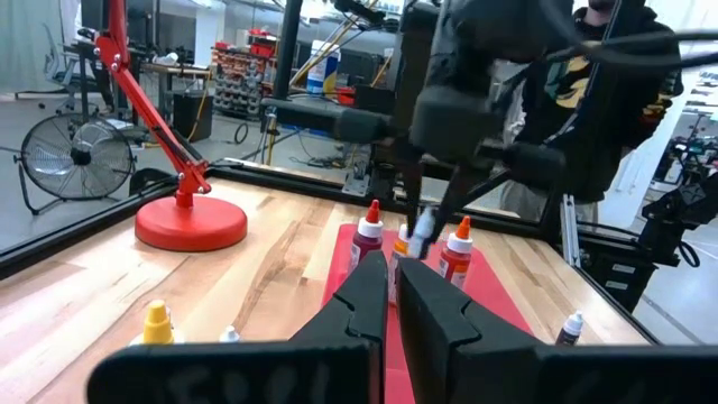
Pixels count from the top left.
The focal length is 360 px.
Prompt: Is the red tray at x=485, y=290 left or right of the robot hand?
Response: right

Prompt: What lateral offset do the fingertips have to make up to be aligned with the orange bottle at x=454, y=262 in centimetres?
Response: right by 9.3 cm

Prompt: On the wrist camera, does the arm need to shift up or down to be pointed dead at the red tray at x=485, y=290?
Response: down

Prompt: What is the remaining forward travel for the fingers to reach the red tray at x=485, y=290 in centimetres?
Response: 31.7 cm

Prompt: 40 cm forward along the gripper axis — would that still leave it short of the orange bottle at x=454, y=262?
Response: no

